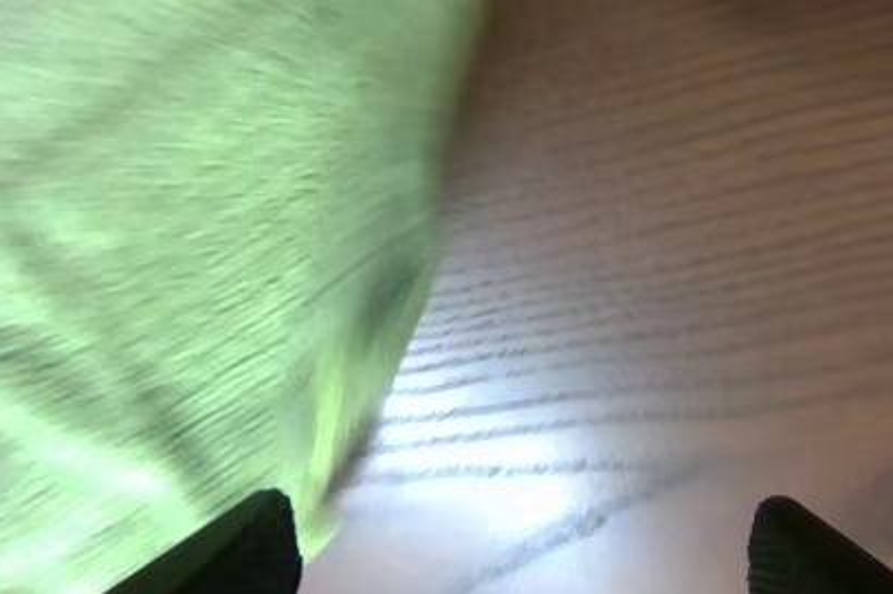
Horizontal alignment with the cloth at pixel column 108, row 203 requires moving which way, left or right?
Hmm, left.
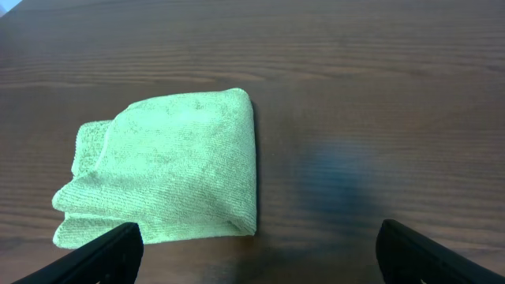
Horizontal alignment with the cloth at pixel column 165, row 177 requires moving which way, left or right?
Hmm, left.
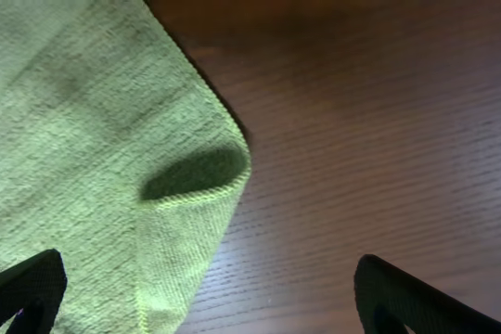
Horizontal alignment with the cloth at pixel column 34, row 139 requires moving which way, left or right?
Hmm, left.
